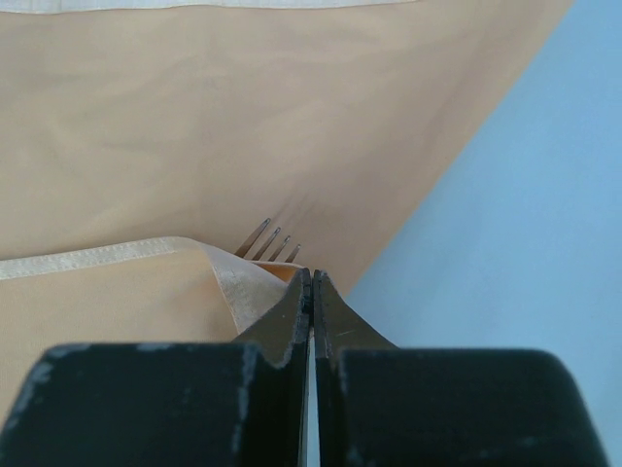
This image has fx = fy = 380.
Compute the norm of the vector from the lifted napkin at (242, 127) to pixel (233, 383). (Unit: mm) about 181 mm
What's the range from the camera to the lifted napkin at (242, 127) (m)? about 0.197 m
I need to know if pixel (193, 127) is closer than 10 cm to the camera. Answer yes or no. no
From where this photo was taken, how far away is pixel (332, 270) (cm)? about 18.7 cm
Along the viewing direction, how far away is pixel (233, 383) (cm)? about 3.2 cm
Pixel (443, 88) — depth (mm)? about 214 mm
